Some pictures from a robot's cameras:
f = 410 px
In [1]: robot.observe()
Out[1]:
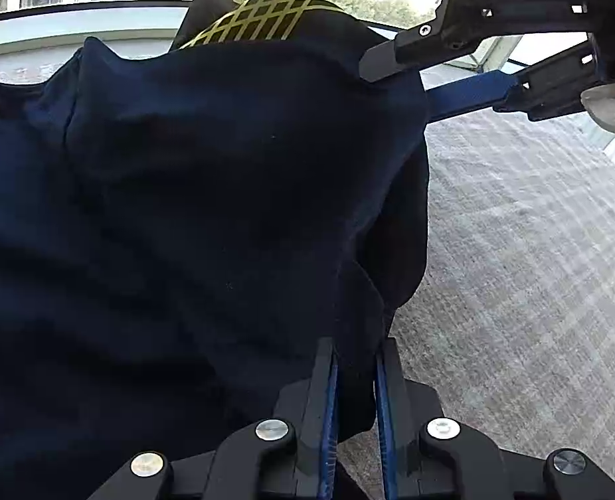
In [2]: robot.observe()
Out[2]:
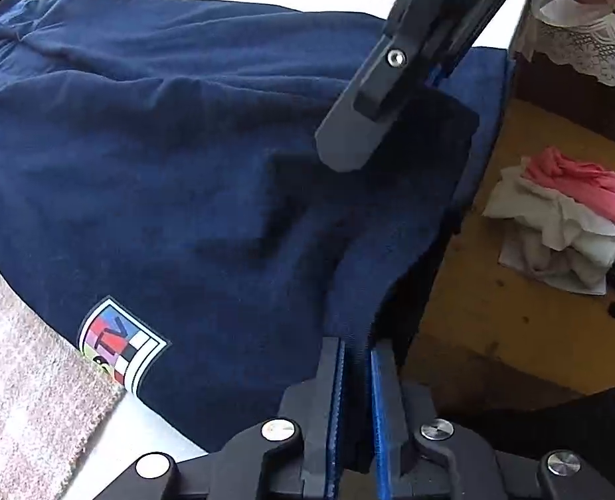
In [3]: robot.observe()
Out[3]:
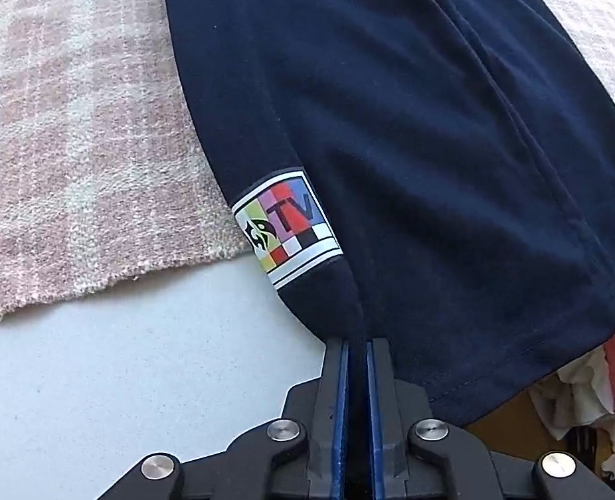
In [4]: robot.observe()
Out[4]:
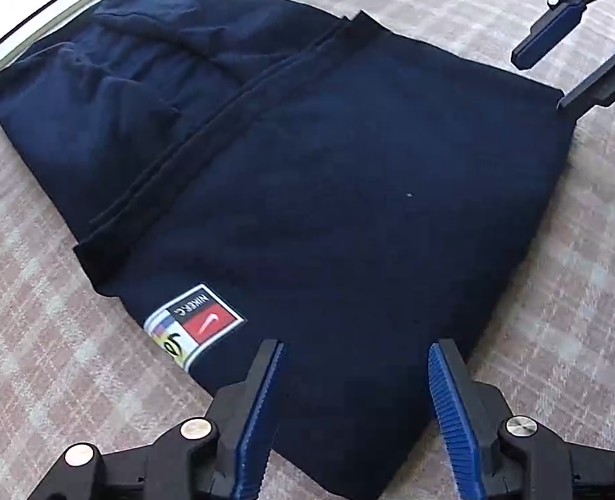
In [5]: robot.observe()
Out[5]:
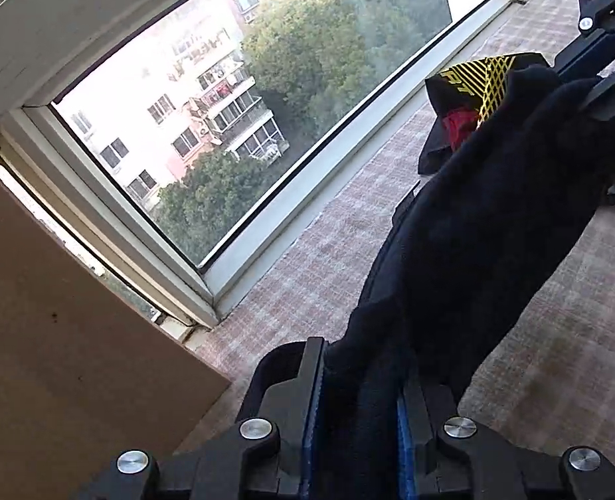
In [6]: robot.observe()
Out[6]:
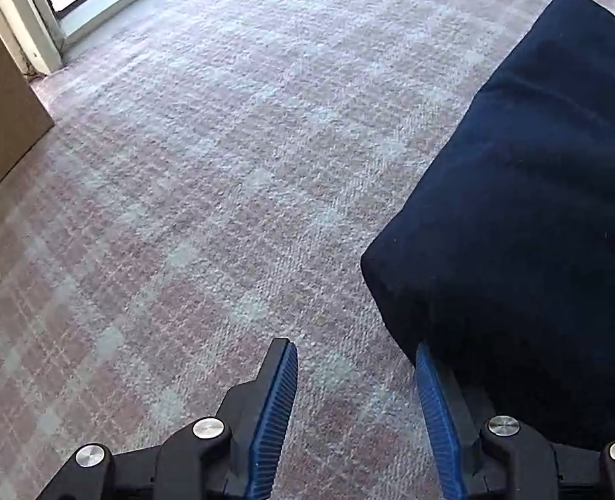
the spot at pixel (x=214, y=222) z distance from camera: 18.5 centimetres
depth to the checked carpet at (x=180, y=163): 20.8 centimetres
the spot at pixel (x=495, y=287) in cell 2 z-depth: 56.4 centimetres
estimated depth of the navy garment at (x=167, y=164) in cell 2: 16.6 centimetres
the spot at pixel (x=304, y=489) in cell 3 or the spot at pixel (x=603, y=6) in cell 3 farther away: the spot at pixel (x=603, y=6) in cell 3
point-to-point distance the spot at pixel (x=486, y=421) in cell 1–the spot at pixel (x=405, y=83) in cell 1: 18.2 centimetres
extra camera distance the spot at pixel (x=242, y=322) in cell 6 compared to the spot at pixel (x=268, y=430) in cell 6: 8.1 centimetres
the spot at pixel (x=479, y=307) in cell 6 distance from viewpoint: 10.2 centimetres
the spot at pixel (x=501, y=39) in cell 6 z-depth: 22.9 centimetres
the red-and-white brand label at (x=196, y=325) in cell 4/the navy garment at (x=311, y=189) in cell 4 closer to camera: the red-and-white brand label
